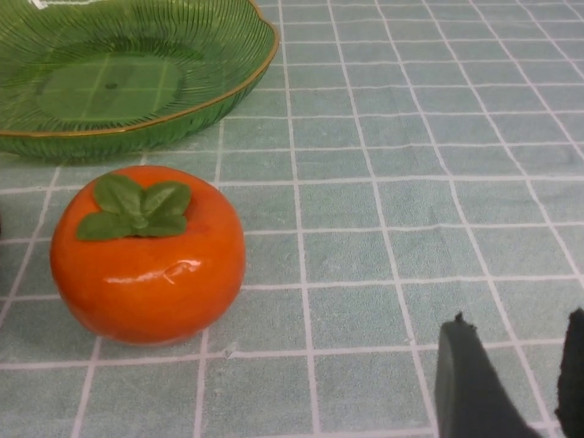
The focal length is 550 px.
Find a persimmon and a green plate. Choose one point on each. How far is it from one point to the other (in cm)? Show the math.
Persimmon: at (148, 244), depth ≈ 22.2 cm
Green plate: at (83, 79), depth ≈ 42.9 cm
Gap across the image ≈ 16.3 cm
Depth gap = 42.9 - 22.2 = 20.7 cm
Total distance = sqrt(gap across the image^2 + depth gap^2) = sqrt(16.3^2 + 20.7^2) = 26.3 cm
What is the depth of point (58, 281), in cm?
22.3
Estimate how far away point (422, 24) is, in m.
0.507
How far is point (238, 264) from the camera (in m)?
0.243
